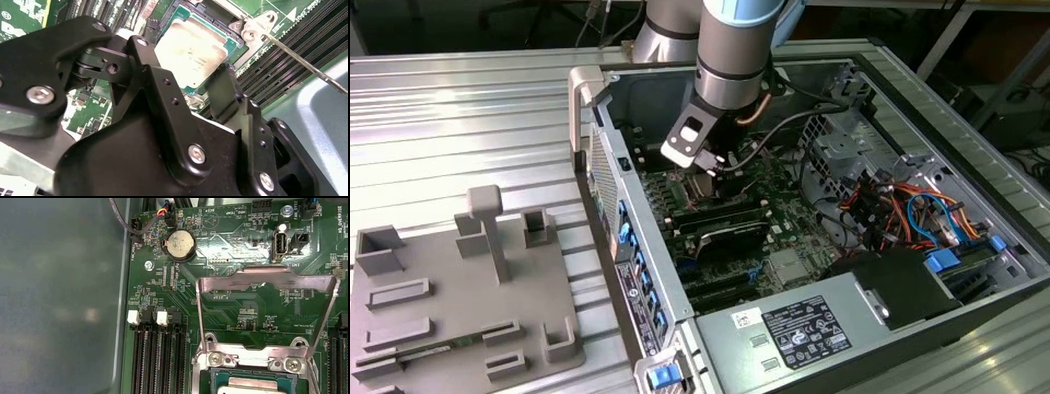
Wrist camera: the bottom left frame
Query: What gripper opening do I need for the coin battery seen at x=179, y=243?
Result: 2.3 centimeters.
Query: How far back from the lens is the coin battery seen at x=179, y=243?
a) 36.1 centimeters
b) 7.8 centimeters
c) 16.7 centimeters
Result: c) 16.7 centimeters
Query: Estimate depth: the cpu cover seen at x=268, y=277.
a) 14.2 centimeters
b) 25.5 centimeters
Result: a) 14.2 centimeters
